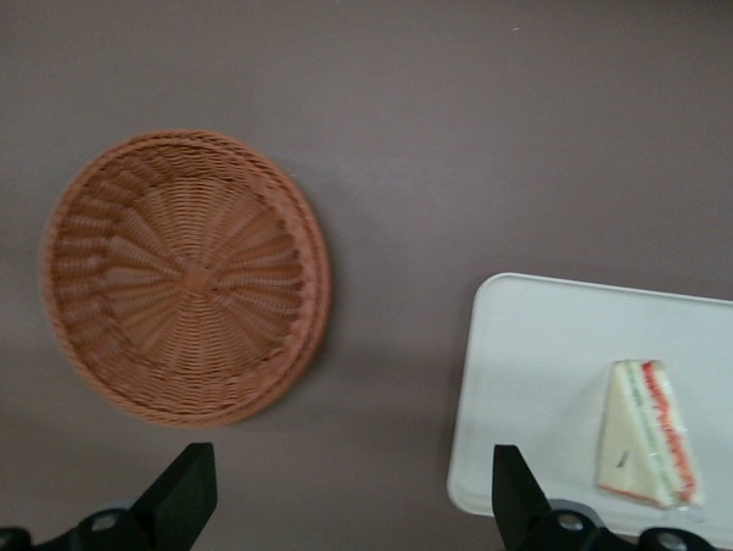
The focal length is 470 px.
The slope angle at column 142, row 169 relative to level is 60 degrees.
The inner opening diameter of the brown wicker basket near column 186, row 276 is 273 millimetres.
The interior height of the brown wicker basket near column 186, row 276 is 45 millimetres.
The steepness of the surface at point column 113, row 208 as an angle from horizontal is 58 degrees.
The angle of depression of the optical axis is 84 degrees.
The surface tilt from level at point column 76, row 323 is 60 degrees.
